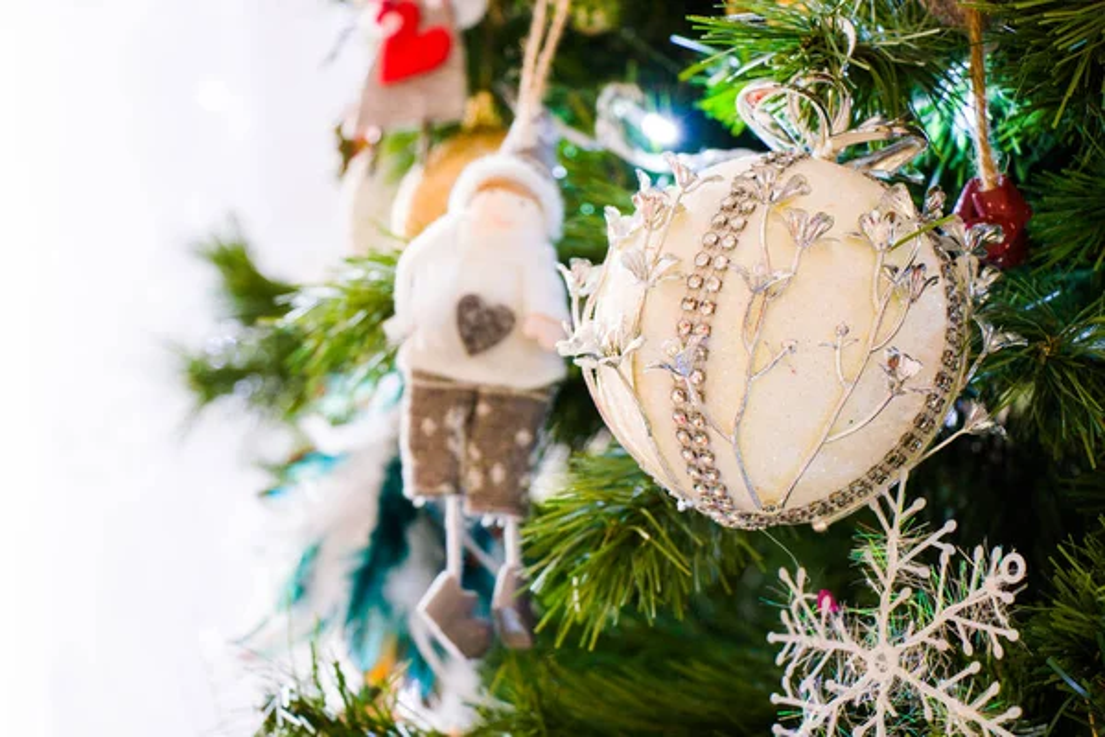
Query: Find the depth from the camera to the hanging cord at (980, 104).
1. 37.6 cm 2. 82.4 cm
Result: 1. 37.6 cm
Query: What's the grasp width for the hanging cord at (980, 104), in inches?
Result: 0.1 in
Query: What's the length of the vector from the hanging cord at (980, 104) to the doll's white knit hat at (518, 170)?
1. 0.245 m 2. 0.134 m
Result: 2. 0.134 m
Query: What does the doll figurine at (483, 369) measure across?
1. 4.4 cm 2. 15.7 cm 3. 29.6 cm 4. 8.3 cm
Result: 1. 4.4 cm
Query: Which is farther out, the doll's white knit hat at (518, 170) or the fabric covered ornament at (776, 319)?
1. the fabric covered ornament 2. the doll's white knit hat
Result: 2. the doll's white knit hat
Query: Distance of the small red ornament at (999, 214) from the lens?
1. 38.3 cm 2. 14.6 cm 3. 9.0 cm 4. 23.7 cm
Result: 1. 38.3 cm
